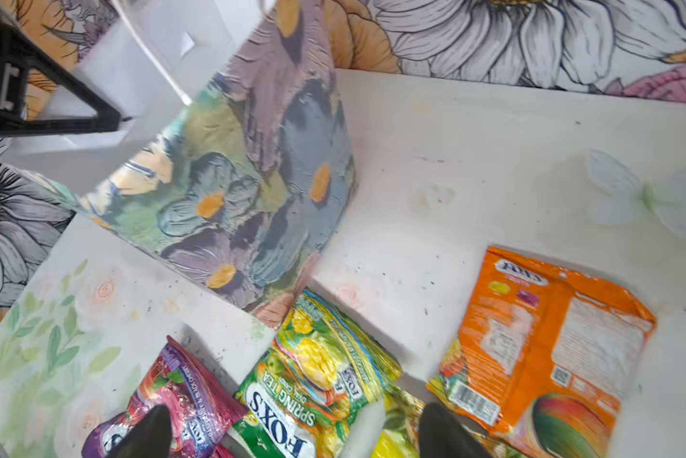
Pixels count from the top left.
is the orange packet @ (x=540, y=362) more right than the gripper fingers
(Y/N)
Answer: Y.
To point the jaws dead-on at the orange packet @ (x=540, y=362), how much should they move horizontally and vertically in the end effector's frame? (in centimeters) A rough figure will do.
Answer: Move the gripper 20 cm to the right and 12 cm down.
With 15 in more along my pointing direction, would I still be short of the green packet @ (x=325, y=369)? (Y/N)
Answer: N.
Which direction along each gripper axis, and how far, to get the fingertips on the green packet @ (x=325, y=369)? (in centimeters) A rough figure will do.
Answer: In the gripper frame, the offset from the fingertips to the green packet @ (x=325, y=369) is 3 cm to the right, 17 cm down and 17 cm forward.
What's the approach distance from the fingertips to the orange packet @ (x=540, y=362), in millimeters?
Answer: 134 mm ahead.
